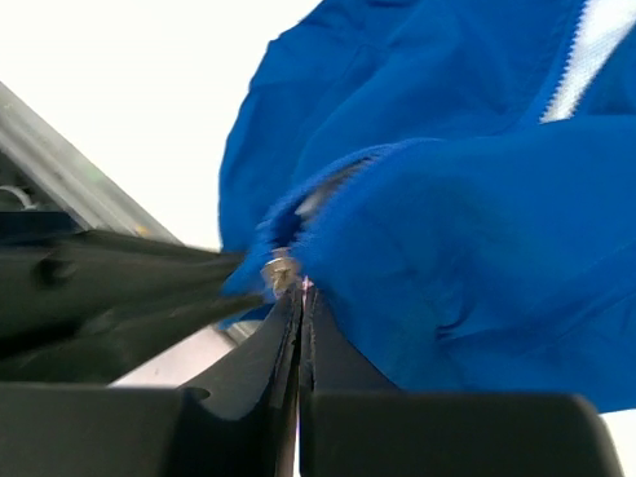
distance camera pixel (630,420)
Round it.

31 centimetres

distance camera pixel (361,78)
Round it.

31 centimetres

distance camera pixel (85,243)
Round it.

17 centimetres

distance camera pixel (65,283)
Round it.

13 centimetres

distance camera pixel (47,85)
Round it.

46 centimetres

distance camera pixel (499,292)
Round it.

25 centimetres

